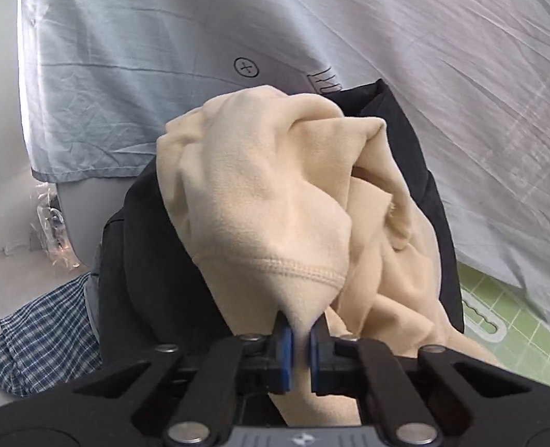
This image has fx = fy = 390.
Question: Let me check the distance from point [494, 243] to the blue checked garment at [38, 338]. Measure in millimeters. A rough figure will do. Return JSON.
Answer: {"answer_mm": 551}

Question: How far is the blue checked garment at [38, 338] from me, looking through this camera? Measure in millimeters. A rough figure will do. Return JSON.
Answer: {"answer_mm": 300}

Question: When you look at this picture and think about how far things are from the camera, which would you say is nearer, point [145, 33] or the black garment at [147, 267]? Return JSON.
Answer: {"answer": "black garment at [147, 267]"}

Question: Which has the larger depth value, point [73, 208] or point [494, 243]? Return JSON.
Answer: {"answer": "point [494, 243]"}

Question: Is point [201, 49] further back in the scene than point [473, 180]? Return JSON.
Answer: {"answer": false}

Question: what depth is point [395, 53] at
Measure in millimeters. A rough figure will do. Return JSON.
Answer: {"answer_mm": 386}

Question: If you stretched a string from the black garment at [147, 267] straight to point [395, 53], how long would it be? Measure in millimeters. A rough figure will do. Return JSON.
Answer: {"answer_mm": 340}

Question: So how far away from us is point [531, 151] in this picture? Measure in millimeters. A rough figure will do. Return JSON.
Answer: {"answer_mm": 397}

